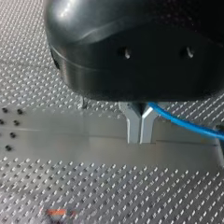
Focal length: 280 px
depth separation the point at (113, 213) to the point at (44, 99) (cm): 15
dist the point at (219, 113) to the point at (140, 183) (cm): 26
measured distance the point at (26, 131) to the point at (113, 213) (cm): 23
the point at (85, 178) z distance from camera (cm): 52
